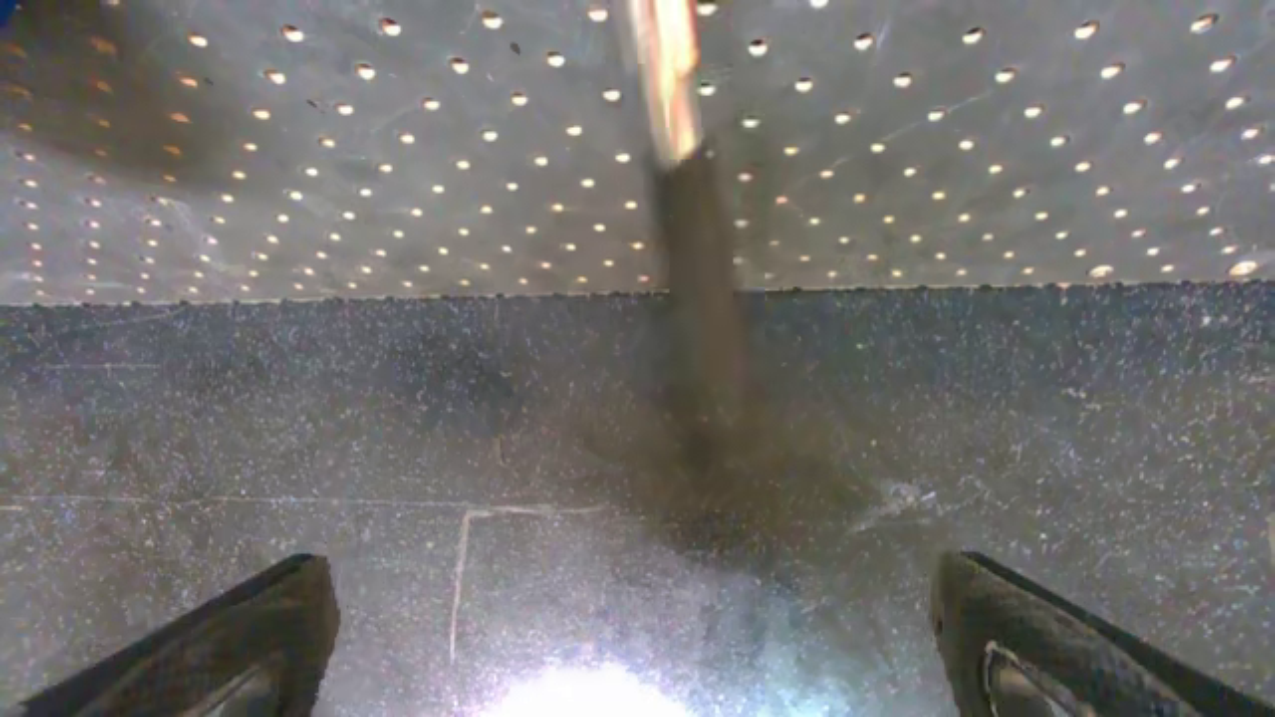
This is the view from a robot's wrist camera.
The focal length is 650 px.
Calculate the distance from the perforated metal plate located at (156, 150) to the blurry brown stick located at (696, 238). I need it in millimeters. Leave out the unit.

182

